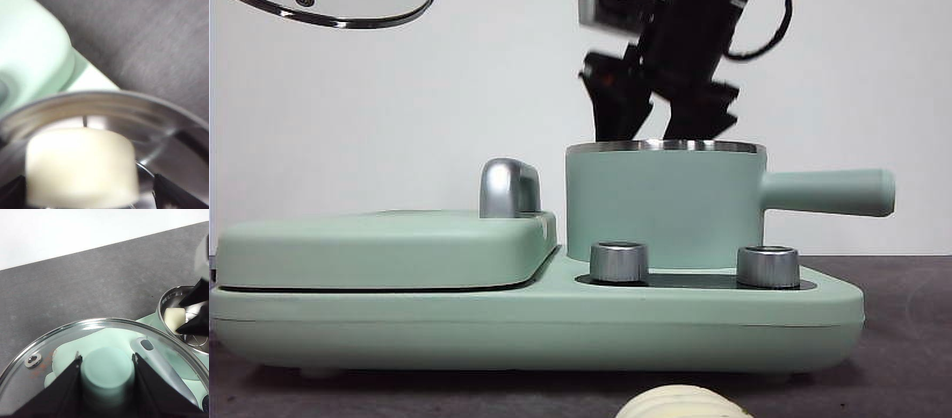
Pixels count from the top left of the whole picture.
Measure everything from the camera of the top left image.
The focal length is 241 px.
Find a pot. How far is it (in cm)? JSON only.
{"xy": [128, 102], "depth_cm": 10.8}
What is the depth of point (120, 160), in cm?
11.2
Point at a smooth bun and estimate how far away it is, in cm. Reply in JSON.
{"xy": [80, 166], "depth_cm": 10.8}
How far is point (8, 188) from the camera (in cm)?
10.5
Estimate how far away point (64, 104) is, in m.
0.107
